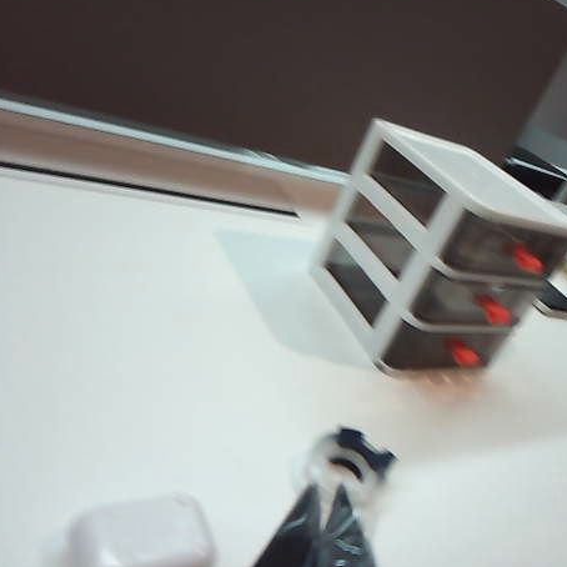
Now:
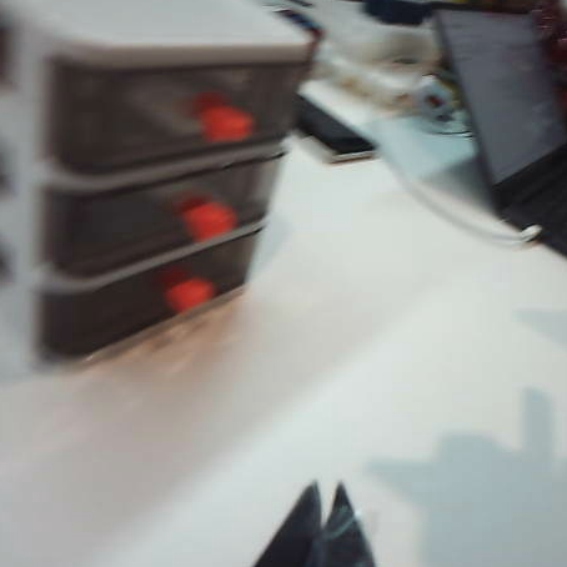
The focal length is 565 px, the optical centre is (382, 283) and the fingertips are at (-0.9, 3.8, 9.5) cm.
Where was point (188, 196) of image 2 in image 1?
[489, 298]
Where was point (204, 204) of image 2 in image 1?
[496, 305]
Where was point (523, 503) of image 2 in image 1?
out of view
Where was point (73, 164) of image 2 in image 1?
[449, 262]
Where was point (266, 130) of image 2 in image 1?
[541, 273]
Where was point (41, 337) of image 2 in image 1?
[386, 350]
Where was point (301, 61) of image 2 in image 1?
out of view
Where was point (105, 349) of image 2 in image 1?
[410, 371]
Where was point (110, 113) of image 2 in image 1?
[476, 242]
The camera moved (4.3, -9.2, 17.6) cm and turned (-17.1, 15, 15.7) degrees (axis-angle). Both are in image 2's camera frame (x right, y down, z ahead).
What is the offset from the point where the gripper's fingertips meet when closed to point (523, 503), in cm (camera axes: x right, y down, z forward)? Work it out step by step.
Same point in image 1: out of view, so can't triangulate
Estimated depth: about 30.5 cm
Right of the camera = (x - centre x) * depth / focal length = (523 - 382) * 30.5 / 565 = 7.6 cm
Down from the camera = (y - centre y) * depth / focal length = (503 - 283) * 30.5 / 565 = 11.9 cm
Offset = (right, down, depth) - fingertips = (7.6, 11.9, 30.5) - (-0.9, 3.8, 9.5) = (8.5, 8.1, 21.0) cm
Between the fingers? no
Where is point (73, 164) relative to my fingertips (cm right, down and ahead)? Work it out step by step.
Same point in image 1: (449, 262)
Lens distortion: small
With the camera's turn undone = (449, 262) rotated by (17.1, -15, -15.7) degrees = (267, 89)
Parallax in x = 267 - 73 = 194 px
Pixels from centre = 267 - 382 = -115 px
Depth = (focal length * move right - pixels from centre * move ahead) / parallax = (565 * 4.3 - (-115) * 17.6) / 194 = (2429.5 - (-2024)) / 194 = 4453.5 / 194 = 23.0 cm
Right of the camera = (x - centre x) * depth / focal length = (73 - 382) * 23.0 / 565 = -12.6 cm
Down from the camera = (y - centre y) * depth / focal length = (164 - 283) * 23.0 / 565 = -4.8 cm
Offset = (right, down, depth) - fingertips = (-12.6, -4.8, 23.0) - (-0.9, 3.8, 9.5) = (-11.7, -8.6, 13.5) cm
Between the fingers? no
